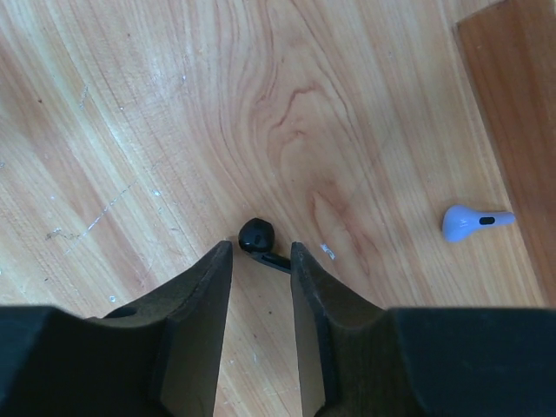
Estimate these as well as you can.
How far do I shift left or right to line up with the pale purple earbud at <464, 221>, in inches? 3.4 in to the right, roughly.
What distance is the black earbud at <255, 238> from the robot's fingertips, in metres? I'd put it at 0.007 m.
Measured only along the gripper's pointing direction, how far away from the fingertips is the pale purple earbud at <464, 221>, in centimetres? 0.6 cm forward.
